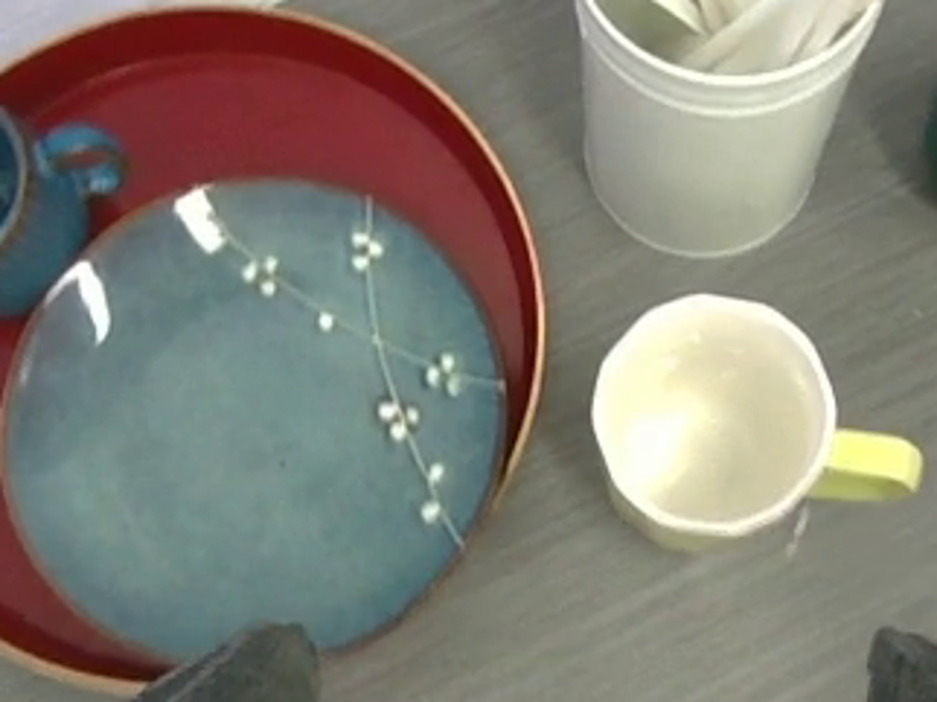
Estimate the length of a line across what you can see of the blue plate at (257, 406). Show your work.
Actual size ≈ 20.7 cm
Edge pixels: (5, 436), (501, 398)
Size in pixels = √((501 − 5)² + (436 − 398)²) = 497 px
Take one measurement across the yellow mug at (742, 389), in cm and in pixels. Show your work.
Actual size ≈ 8.1 cm
Edge pixels: (719, 297), (777, 522)
Size in pixels = √((777 − 719)² + (522 − 297)²) = 232 px
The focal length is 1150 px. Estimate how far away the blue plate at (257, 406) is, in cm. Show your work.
Distance from the camera = focal length × actual size ÷ size in pixels = 1150 × 20.7 ÷ 497 = 47.9 cm
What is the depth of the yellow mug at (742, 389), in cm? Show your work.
Distance from the camera = focal length × actual size ÷ size in pixels = 1150 × 8.1 ÷ 232 = 40.2 cm
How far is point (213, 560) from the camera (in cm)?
47.6
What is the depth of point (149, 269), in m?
0.488
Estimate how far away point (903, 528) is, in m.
0.497
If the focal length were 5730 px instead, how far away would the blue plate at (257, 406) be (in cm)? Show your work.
Distance from the camera = focal length × actual size ÷ size in pixels = 5730 × 20.7 ÷ 497 = 238.7 cm
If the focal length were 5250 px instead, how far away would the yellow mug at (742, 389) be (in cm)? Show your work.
Distance from the camera = focal length × actual size ÷ size in pixels = 5250 × 8.1 ÷ 232 = 183.3 cm
